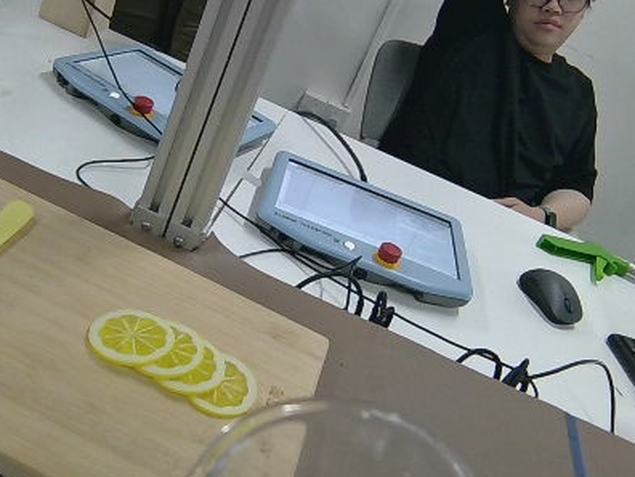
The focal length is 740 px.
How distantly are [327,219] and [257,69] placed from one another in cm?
44.1

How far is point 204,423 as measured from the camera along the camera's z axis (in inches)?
19.20

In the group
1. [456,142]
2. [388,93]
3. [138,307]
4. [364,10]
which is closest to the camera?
[138,307]

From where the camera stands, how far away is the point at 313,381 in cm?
56.7

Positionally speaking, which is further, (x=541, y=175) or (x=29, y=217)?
(x=541, y=175)

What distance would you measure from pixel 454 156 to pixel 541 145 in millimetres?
193

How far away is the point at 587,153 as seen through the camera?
1739 mm

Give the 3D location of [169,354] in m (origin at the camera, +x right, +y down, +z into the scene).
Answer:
(-0.102, 0.080, 0.510)

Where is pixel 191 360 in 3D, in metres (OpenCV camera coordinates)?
(-0.087, 0.084, 0.512)

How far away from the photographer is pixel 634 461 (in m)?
0.682

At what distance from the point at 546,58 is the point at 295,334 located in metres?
1.313

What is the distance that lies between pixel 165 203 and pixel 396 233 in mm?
468

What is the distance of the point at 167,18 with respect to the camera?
157.0 centimetres

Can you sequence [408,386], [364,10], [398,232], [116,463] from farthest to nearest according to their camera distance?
[364,10]
[398,232]
[408,386]
[116,463]

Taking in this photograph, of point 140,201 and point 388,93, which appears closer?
point 140,201

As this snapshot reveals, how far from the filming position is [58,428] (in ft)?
1.436

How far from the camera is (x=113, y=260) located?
58.4 centimetres

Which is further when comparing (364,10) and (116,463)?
(364,10)

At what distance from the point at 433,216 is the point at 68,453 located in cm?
78.0

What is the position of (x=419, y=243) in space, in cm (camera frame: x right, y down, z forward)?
(14.0, 0.6, 103.9)

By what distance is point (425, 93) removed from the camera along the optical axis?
5.550ft

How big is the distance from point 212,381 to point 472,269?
0.666 m

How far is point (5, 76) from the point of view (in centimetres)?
102.0
